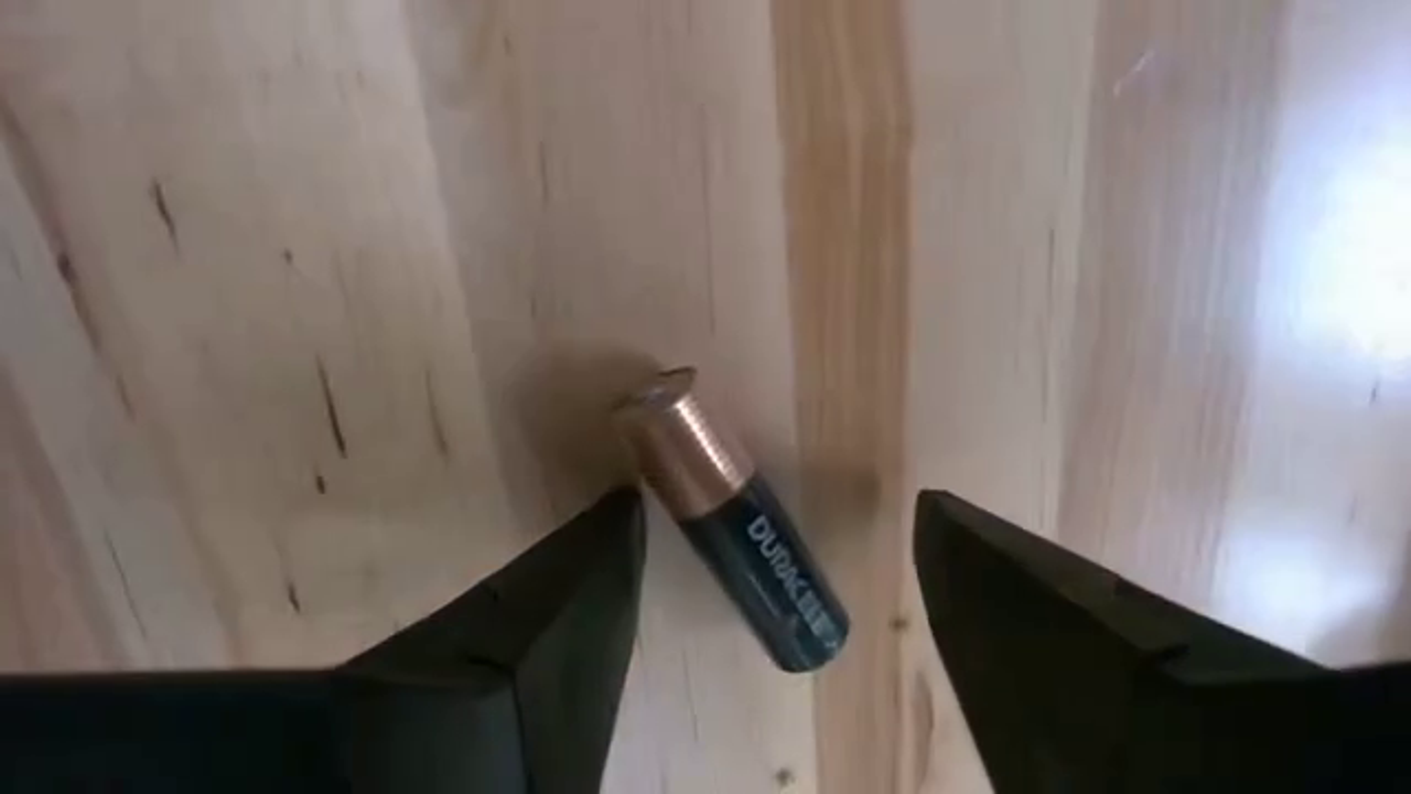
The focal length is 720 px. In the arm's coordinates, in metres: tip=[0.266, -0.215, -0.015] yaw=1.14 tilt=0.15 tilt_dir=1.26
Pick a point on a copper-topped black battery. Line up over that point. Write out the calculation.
Copper-topped black battery: pixel (733, 530)
Going straight down, the gripper lands at: (787, 522)
Error right in the image ≈ -0.012 m
Error up in the image ≈ 0.009 m
Image right, in the arm's axes = (cos(yaw), sin(yaw)) = (cos(1.14), sin(1.14)) = (0.418, 0.909)
Image up, in the arm's axes = (-sin(yaw), cos(yaw)) = (-0.909, 0.418)
Move = error right × image right + error up × image up = -0.012 × (0.418, 0.909) + 0.009 × (-0.909, 0.418) = (-0.013, -0.007) m
Goal = tip + move = (0.266, -0.215) + (-0.013, -0.007) = (0.253, -0.222) m
Length of the move = √((-0.013)² + (-0.007)²) = 0.015 m
Lined up before moving (within 0.02 m)? 0.015 < 0.02, so yes
